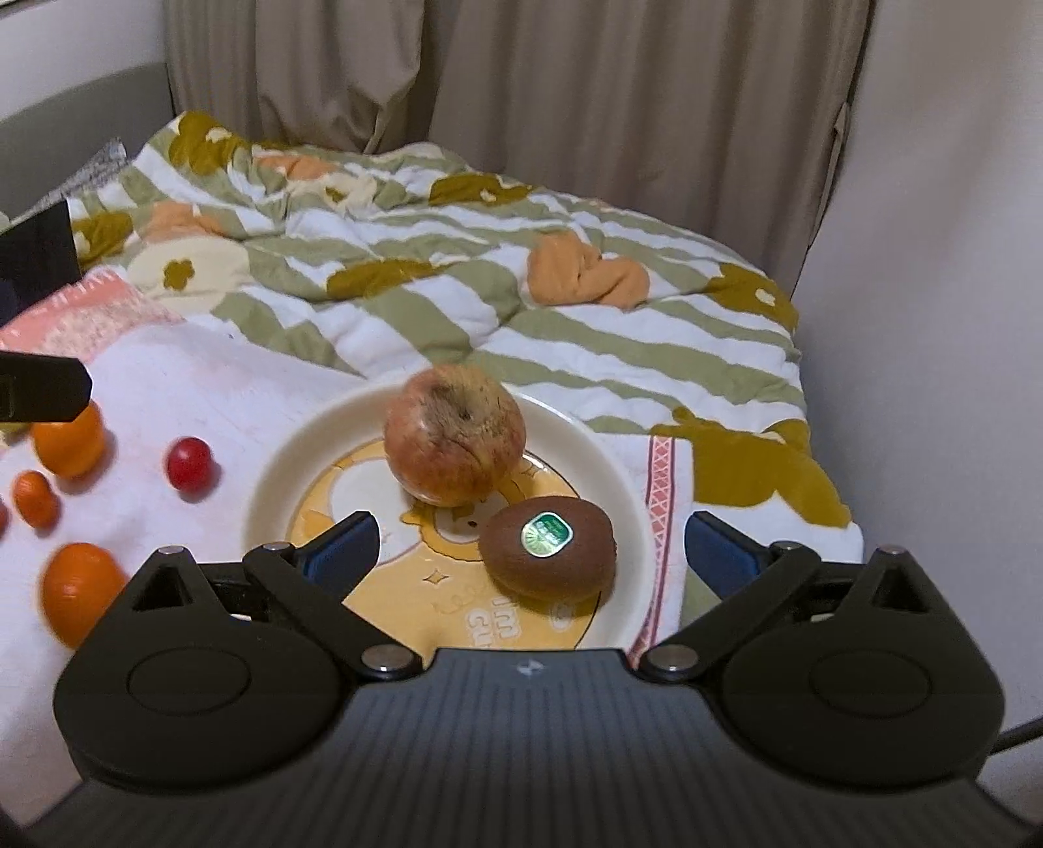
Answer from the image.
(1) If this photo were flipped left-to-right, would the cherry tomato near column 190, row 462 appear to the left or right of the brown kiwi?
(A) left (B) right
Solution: (B)
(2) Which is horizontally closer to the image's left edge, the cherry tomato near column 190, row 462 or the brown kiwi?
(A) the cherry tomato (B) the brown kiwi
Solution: (A)
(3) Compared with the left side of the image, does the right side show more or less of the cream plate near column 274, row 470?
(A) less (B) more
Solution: (A)
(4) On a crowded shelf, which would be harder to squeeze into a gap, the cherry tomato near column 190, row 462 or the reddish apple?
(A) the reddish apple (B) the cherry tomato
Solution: (A)
